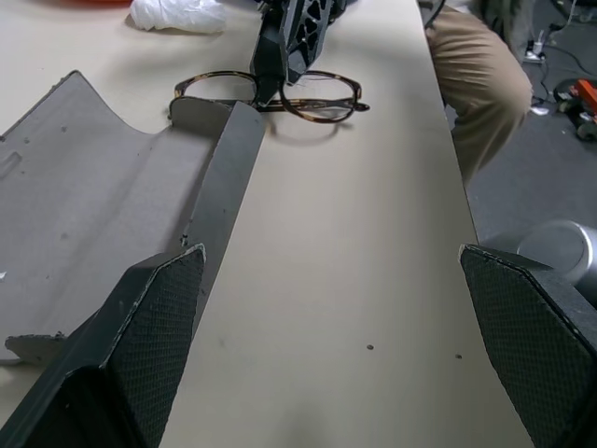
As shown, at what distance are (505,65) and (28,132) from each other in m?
0.960

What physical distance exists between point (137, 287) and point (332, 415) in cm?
9.7

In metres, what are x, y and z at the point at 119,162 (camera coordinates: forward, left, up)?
(0.218, 0.107, 0.038)

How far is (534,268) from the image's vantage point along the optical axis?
0.246 ft

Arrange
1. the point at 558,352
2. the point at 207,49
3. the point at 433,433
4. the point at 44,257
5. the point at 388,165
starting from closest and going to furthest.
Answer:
the point at 558,352, the point at 433,433, the point at 44,257, the point at 388,165, the point at 207,49

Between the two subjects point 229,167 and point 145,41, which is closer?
point 229,167

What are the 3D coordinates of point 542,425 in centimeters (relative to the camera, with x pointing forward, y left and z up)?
(6.8, -4.6, -3.7)

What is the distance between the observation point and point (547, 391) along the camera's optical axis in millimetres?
66

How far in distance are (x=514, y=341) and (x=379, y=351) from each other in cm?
7.9

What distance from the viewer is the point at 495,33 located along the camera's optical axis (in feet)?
2.989

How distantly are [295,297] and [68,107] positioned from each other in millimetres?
162

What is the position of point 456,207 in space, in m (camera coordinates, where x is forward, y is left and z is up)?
(0.206, -0.089, 0.011)

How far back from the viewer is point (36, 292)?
0.525 ft

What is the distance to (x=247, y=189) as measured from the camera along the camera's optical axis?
0.208 m

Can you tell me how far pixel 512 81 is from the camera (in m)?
0.825

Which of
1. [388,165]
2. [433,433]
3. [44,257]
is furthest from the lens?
[388,165]

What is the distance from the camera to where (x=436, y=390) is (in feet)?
0.459

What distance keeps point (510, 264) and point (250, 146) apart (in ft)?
0.488

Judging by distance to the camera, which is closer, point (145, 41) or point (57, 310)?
point (57, 310)

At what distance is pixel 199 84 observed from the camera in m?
0.279

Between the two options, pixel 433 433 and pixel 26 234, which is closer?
pixel 433 433

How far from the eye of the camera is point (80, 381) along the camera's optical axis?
5.4 centimetres

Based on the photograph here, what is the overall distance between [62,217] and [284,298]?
0.124 metres
